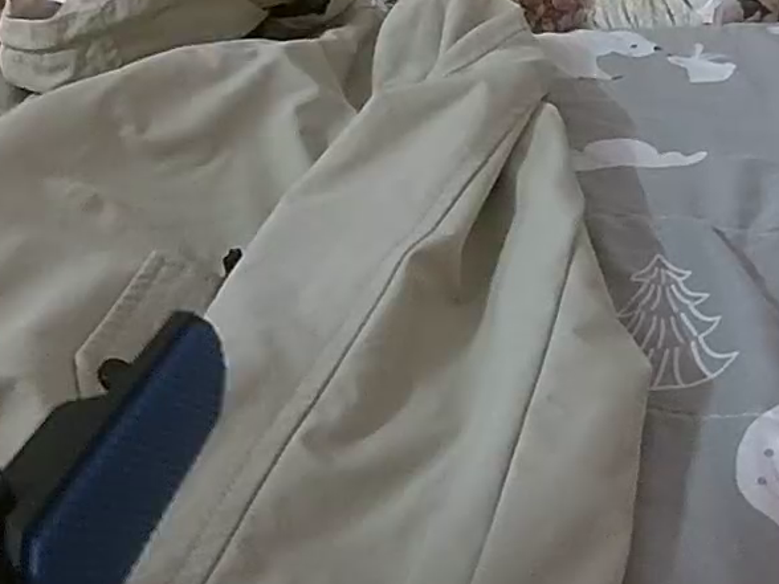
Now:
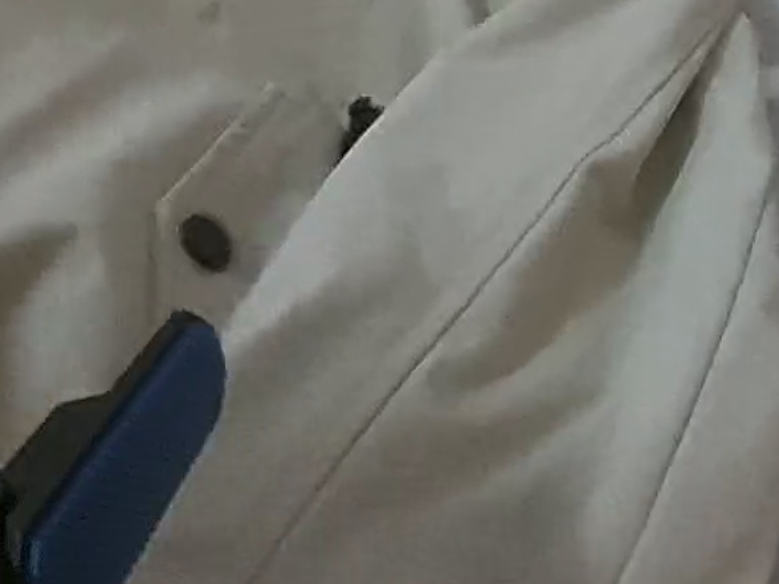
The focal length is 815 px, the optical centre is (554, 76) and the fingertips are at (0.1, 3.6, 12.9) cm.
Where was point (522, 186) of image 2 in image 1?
[359, 284]
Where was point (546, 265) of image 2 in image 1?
[389, 341]
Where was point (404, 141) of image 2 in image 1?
[259, 271]
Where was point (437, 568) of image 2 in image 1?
[338, 583]
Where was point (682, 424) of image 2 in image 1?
[515, 438]
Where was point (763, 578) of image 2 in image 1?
[623, 542]
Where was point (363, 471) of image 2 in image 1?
[263, 519]
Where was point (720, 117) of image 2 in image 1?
[530, 193]
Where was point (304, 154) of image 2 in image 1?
[190, 302]
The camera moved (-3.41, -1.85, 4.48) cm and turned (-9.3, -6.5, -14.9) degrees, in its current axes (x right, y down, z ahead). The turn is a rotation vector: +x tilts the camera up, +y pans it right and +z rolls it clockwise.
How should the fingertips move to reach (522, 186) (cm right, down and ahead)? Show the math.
In image 1: (359, 284)
Lens distortion: too large to triangulate
Estimated depth ≈ 21.5 cm
Right of the camera = (x - centre x) · depth / focal length = (522 - 554) · 21.5 / 815 = -0.8 cm
Down from the camera = (y - centre y) · depth / focal length = (186 - 76) · 21.5 / 815 = 2.9 cm
Offset = (right, down, depth) - fingertips = (-0.8, 2.9, 21.5) - (0.1, 3.6, 12.9) = (-0.9, -0.7, 8.6) cm
Is that point where the fingertips would close? no
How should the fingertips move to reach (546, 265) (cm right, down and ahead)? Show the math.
In image 1: (389, 341)
Lens distortion: too large to triangulate
Estimated depth ≈ 19.9 cm
Right of the camera = (x - centre x) · depth / focal length = (546 - 554) · 19.9 / 815 = -0.2 cm
Down from the camera = (y - centre y) · depth / focal length = (265 - 76) · 19.9 / 815 = 4.6 cm
Offset = (right, down, depth) - fingertips = (-0.2, 4.6, 19.9) - (0.1, 3.6, 12.9) = (-0.3, 1.0, 7.0) cm
Is that point where the fingertips would close? no
